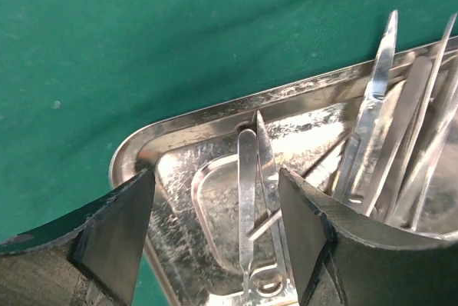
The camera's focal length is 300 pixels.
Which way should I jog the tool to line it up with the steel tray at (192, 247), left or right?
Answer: left
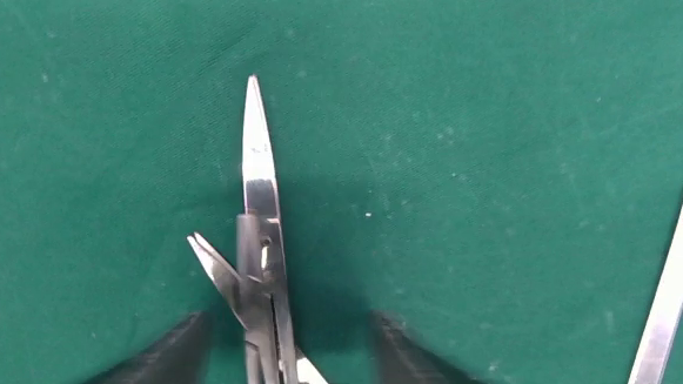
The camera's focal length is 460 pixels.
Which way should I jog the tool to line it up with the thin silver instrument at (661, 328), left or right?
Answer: right
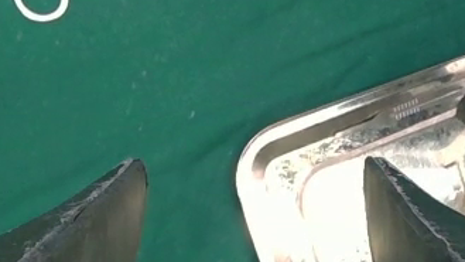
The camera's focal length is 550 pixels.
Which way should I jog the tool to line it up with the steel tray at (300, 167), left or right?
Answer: right
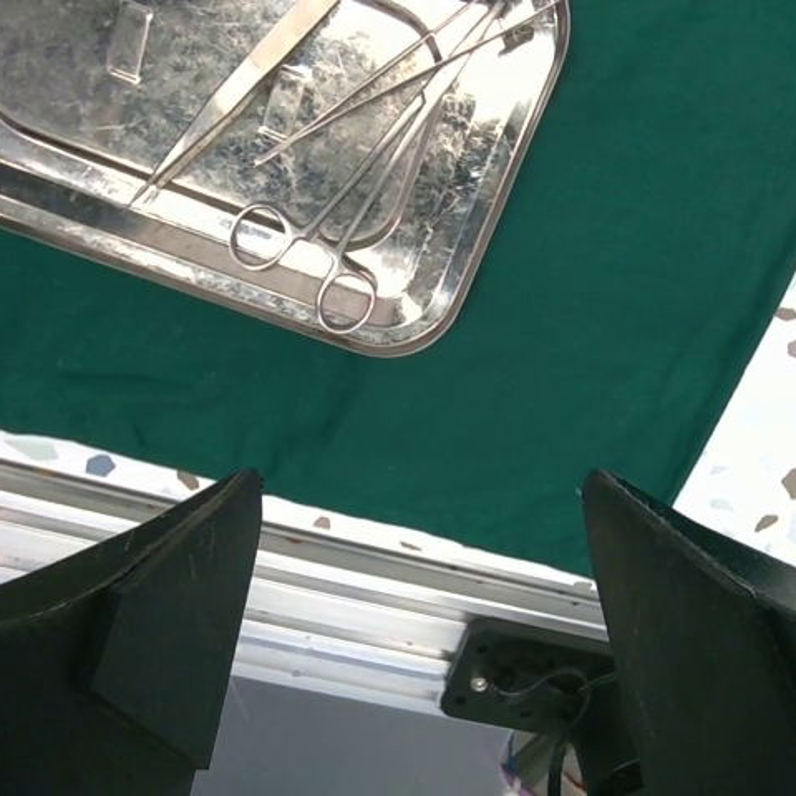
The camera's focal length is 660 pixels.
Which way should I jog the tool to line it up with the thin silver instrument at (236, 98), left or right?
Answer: left
